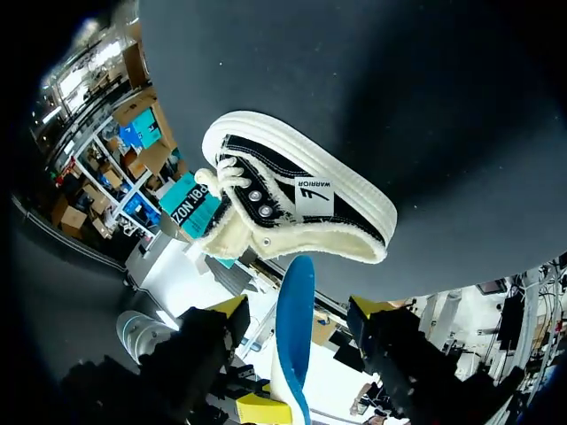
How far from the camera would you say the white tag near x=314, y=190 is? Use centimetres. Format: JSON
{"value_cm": 15.1}
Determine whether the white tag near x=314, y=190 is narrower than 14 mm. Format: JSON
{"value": false}
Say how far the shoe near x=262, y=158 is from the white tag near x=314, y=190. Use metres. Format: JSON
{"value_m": 0.057}
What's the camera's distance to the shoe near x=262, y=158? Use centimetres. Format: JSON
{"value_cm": 16.2}
